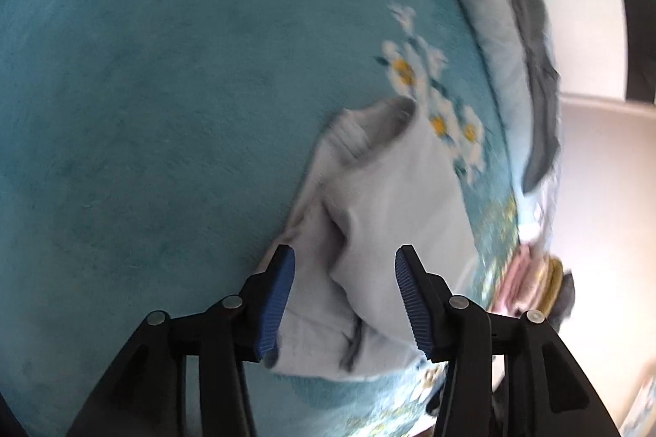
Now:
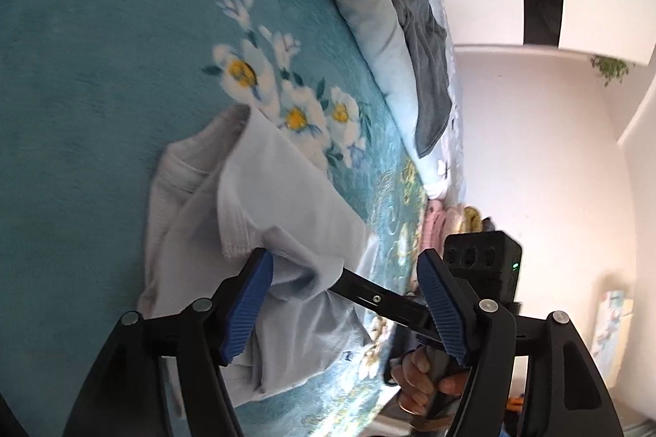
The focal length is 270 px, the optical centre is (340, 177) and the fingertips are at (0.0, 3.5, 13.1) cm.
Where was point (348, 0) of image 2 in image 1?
[486, 29]
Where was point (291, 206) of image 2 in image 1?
[432, 198]
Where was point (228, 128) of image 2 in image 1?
[391, 113]
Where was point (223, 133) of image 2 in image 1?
[386, 116]
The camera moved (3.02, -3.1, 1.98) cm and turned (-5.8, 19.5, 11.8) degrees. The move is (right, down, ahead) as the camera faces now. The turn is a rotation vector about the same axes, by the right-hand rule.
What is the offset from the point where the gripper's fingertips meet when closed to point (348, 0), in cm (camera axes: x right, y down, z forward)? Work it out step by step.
In image 1: (486, 29)
Lens distortion: too large to triangulate
Depth by eye ≈ 22.9 cm
Right of the camera ≈ 0.9 cm
Down from the camera ≈ -18.0 cm
From the fingertips = (right, down, depth) − fingertips = (0.9, -18.0, 22.9) − (0.0, 3.5, 13.1) = (0.9, -21.5, 9.8) cm
Between the fingers? no
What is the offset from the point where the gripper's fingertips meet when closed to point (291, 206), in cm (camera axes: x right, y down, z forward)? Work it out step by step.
In image 1: (432, 198)
Lens distortion: small
Corrected for the turn = (432, 198) rotated by (5.8, -19.5, -11.8) degrees = (337, 161)
Parallax in x = 337 − 291 = 46 px
Pixels from centre = 337 − 340 = -3 px
Depth = (focal length × move right − pixels from centre × move ahead) / parallax = (270 × 3.02 − (-3) × 1.98) / 46 = (815.4 − (-5.94)) / 46 = 821.34 / 46 = 17.9 cm
Right of the camera = (x − centre x) × depth / focal length = (291 − 340) × 17.9 / 270 = -3.2 cm
Down from the camera = (y − centre y) × depth / focal length = (206 − 177) × 17.9 / 270 = 1.9 cm
From the fingertips = (right, down, depth) − fingertips = (-3.2, 1.9, 17.9) − (0.0, 3.5, 13.1) = (-3.2, -1.6, 4.8) cm
Between the fingers? no
